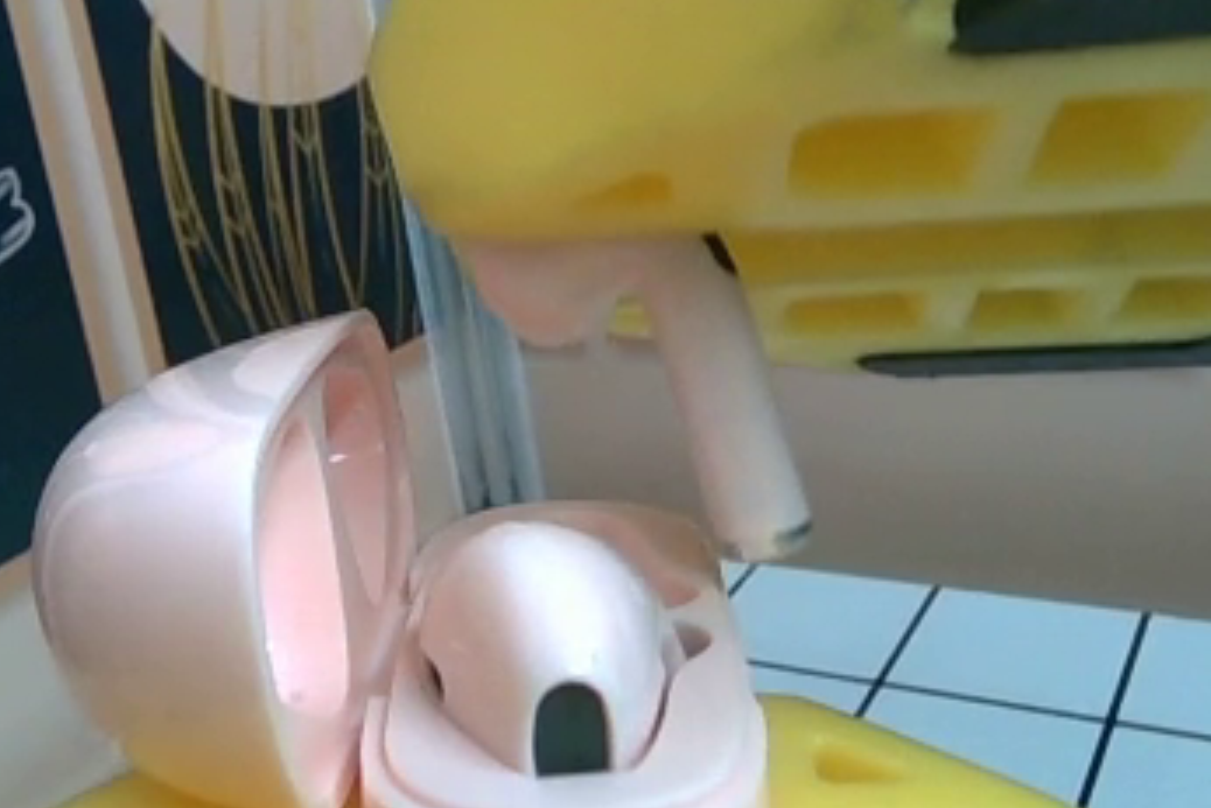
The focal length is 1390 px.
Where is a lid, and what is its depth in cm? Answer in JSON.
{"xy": [222, 543], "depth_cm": 6.6}
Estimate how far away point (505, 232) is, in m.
0.08
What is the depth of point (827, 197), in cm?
7.7
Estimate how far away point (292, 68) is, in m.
0.78
